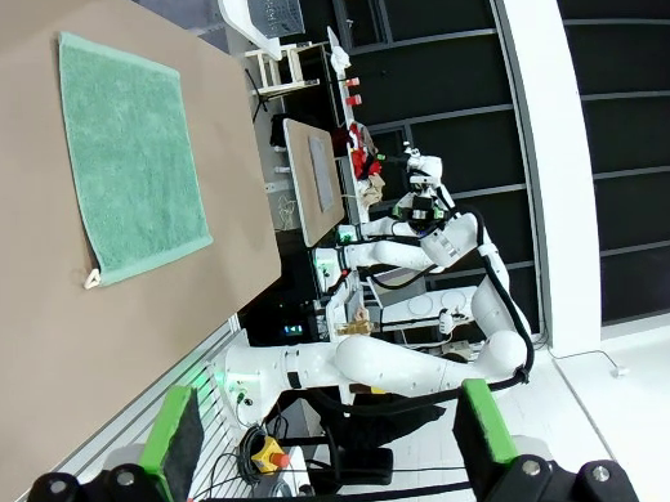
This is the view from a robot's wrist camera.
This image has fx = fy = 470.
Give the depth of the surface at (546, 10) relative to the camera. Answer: 4.08 m
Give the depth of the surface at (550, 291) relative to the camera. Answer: 4.68 m
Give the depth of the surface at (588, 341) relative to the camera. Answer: 4.71 m
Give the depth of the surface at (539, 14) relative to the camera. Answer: 4.10 m
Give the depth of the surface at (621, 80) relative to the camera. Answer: 4.17 m
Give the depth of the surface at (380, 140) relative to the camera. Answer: 4.94 m
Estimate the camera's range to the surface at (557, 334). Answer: 4.76 m
